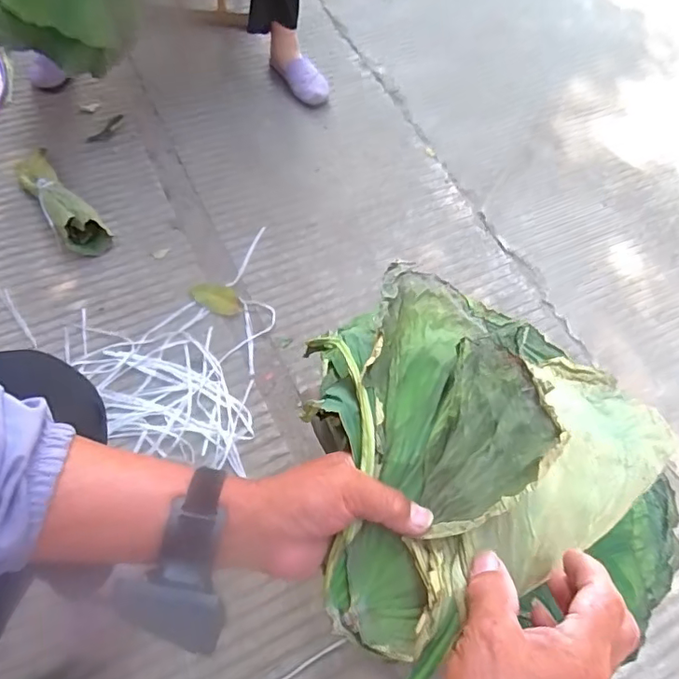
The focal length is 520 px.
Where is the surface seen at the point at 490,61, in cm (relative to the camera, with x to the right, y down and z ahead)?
(38.9, -71.9, 135.4)

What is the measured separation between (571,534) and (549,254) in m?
0.843

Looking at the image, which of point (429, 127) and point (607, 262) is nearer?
point (607, 262)

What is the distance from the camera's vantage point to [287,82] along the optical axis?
1.269 metres

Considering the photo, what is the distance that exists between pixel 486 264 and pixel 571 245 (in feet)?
0.658

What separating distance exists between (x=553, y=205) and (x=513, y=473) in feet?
3.224

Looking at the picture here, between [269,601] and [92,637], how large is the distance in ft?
0.795

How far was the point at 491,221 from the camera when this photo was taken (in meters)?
1.142

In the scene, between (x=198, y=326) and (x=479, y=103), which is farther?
(x=479, y=103)

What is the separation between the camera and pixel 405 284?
48.1 centimetres

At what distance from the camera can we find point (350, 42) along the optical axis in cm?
138.8

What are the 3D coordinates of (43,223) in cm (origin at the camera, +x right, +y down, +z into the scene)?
(-57.9, -22.7, 102.5)

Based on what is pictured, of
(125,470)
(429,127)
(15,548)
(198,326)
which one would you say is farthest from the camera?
(429,127)

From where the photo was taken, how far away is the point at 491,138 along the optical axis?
125.7cm

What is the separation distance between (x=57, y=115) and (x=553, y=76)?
3.979 feet

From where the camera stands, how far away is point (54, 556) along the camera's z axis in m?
0.321

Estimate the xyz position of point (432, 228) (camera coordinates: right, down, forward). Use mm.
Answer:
(201, -242, 1136)

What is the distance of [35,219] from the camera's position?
3.394 ft

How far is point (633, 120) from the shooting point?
129.4cm

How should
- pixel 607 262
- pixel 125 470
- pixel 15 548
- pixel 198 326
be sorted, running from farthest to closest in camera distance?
pixel 607 262, pixel 198 326, pixel 125 470, pixel 15 548

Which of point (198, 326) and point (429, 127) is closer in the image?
point (198, 326)

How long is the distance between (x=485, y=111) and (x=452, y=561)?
1221 millimetres

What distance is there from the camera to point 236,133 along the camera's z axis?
1.205 metres
